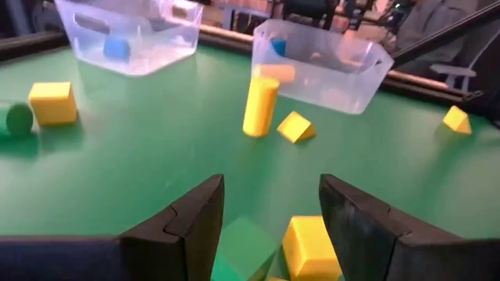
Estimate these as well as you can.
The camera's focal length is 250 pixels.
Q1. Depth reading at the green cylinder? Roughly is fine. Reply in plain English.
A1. Close to 0.22 meters.

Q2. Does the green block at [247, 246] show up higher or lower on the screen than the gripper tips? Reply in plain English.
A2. In the camera image, the green block at [247, 246] appears lower than the gripper tips.

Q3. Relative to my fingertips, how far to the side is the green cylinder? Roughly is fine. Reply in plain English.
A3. 0.22 meters to the left to line up with the green cylinder.

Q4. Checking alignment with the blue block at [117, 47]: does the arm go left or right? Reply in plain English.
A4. Hmm, left.

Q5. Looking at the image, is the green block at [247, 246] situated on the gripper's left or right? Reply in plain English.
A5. Left!

